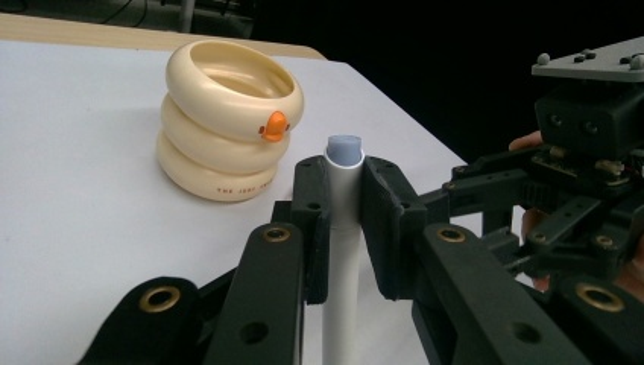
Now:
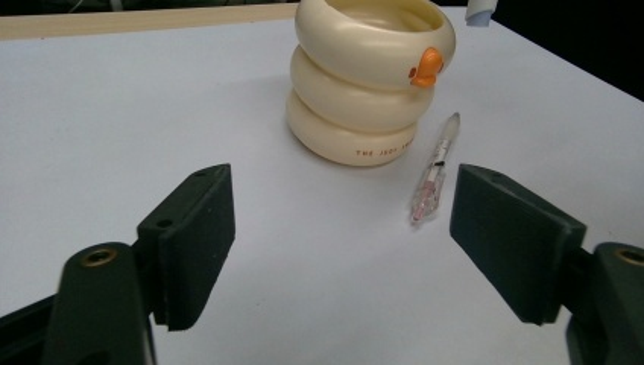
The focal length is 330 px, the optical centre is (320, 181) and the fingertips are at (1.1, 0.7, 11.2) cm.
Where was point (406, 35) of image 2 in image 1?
[258, 100]
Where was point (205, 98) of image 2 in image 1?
[72, 124]
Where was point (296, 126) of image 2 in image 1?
[165, 162]
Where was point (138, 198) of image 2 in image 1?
out of view
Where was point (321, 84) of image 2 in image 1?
[187, 129]
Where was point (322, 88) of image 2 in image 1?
[188, 133]
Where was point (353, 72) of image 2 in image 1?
[213, 123]
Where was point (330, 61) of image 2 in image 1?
[194, 112]
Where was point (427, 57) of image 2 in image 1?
[274, 118]
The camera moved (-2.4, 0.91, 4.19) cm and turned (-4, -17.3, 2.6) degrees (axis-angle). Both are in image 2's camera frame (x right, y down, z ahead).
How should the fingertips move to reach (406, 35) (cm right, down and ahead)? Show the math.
Match in image 1: (258, 100)
Lens distortion: small
Corrected for the turn = (258, 100) rotated by (4, 17.3, -2.6) degrees = (354, 77)
Shift in x = 354 - 406 = -52 px
Pixels from centre = 354 - 320 = 34 px
Depth = (focal length × move right - pixels from centre × move ahead) / shift = (330 × (-2.4) - 34 × 4.19) / (-52) = (-792 - 142.46) / (-52) = -934.46 / (-52) = 18.0 cm
Right of the camera = (x - centre x) × depth / focal length = (406 - 320) × 18.0 / 330 = 4.7 cm
Down from the camera = (y - centre y) × depth / focal length = (35 - 181) × 18.0 / 330 = -8.0 cm
Offset = (right, down, depth) - fingertips = (4.7, -8.0, 18.0) - (1.1, 0.7, 11.2) = (3.6, -8.7, 6.8) cm
Between the fingers? no
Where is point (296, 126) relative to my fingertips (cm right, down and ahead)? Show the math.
Match in image 1: (165, 162)
Lens distortion: small, but the parallax is too slight for a reliable depth
Depth ≈ 23.6 cm
Right of the camera = (x - centre x) × depth / focal length = (296 - 320) × 23.6 / 330 = -1.7 cm
Down from the camera = (y - centre y) × depth / focal length = (126 - 181) × 23.6 / 330 = -3.9 cm
Offset = (right, down, depth) - fingertips = (-1.7, -3.9, 23.6) - (1.1, 0.7, 11.2) = (-2.8, -4.6, 12.4) cm
Between the fingers? no
